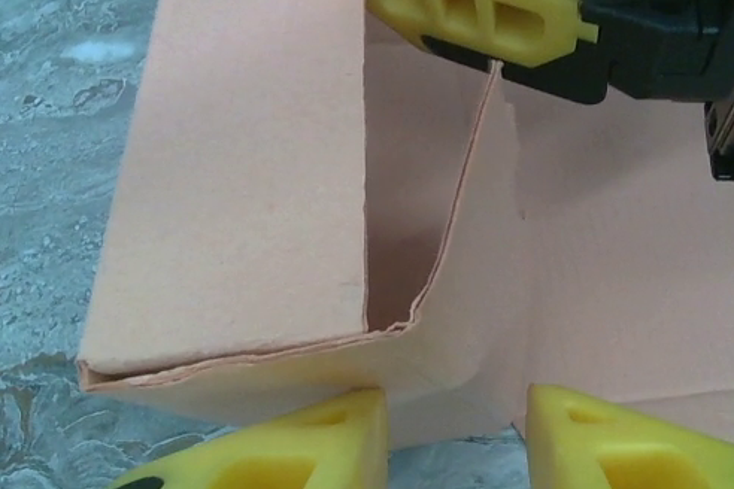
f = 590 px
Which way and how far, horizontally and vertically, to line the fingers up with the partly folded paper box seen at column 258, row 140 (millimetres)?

Left 29 millimetres and up 42 millimetres.

